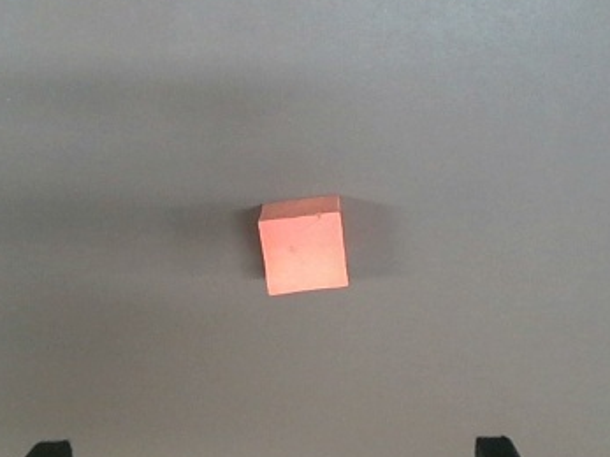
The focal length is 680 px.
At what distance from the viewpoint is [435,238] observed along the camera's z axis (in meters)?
0.57

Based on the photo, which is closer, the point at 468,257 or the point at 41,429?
the point at 468,257

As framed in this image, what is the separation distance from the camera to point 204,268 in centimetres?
58.5

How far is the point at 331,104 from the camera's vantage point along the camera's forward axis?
21.26 inches

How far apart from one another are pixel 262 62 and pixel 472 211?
0.687ft

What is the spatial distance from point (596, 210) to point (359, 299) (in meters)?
0.21

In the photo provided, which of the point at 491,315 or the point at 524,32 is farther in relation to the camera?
the point at 491,315

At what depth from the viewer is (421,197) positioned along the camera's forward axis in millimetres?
559

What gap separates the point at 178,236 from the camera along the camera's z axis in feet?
1.90

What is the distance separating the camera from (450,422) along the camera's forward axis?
0.62 meters

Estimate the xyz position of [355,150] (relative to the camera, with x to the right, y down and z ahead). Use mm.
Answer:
(42, -64, 550)

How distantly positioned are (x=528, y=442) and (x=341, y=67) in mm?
376

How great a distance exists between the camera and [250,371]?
2.008 ft

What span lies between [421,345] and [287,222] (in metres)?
0.18

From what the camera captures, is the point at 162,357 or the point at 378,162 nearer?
the point at 378,162

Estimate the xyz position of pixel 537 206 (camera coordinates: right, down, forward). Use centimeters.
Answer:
(19.2, -1.8, 55.7)

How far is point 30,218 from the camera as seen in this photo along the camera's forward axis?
1.899ft

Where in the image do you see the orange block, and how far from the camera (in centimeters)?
(303, 245), 51.5 centimeters
